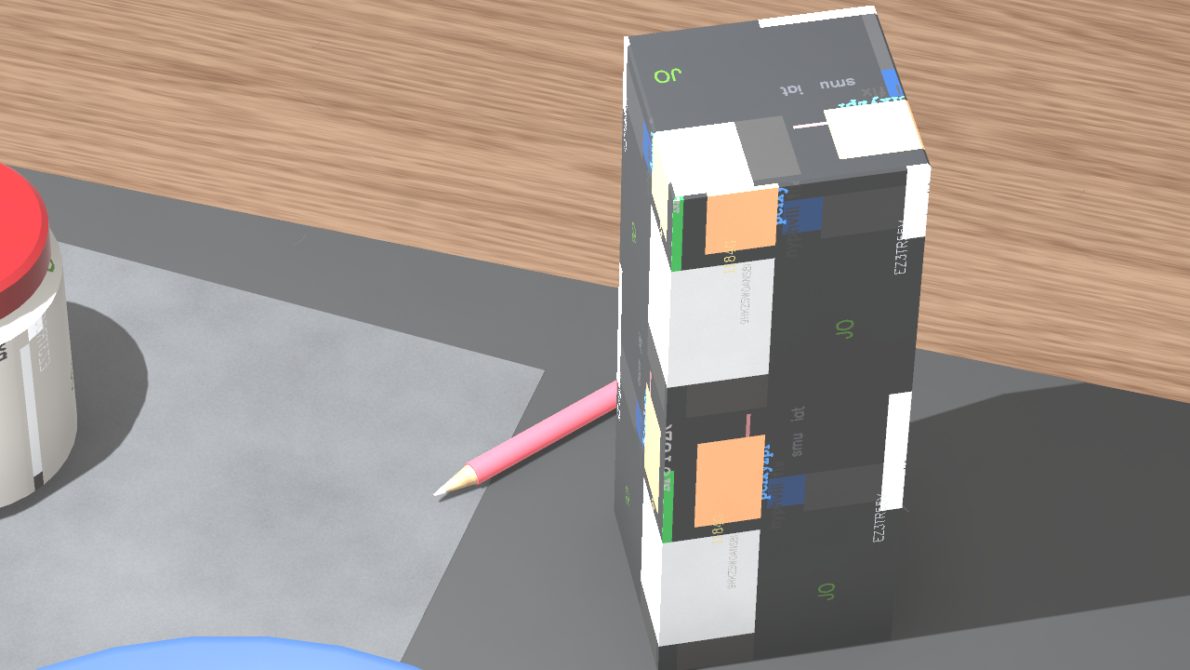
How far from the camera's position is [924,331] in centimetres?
256.8

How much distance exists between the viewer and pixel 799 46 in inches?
53.92

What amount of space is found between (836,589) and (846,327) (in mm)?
114

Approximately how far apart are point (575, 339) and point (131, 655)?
0.671 feet

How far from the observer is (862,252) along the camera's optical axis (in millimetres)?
1357

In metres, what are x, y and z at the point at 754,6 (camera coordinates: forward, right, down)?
(2.743, 0.090, -0.185)

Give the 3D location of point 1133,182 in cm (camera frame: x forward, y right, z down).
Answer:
(264.8, 29.3, -8.3)

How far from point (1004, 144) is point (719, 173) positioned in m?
1.348

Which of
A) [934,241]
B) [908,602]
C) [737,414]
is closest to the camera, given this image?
[737,414]

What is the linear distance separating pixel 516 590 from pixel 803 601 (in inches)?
3.68

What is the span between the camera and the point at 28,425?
149.1 cm

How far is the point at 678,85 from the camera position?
1358 millimetres

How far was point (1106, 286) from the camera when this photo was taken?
2593 mm

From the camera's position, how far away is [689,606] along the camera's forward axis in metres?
1.452

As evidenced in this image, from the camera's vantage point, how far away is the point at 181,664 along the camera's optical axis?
1444 millimetres

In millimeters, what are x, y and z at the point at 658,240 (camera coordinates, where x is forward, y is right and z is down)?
(1361, 18, -26)

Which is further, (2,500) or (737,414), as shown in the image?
(2,500)

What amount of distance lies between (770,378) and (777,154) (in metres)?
0.078

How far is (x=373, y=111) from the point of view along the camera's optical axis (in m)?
2.680

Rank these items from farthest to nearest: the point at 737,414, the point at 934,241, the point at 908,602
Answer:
1. the point at 934,241
2. the point at 908,602
3. the point at 737,414

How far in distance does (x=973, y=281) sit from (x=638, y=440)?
1163 millimetres

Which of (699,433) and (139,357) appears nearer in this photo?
(699,433)
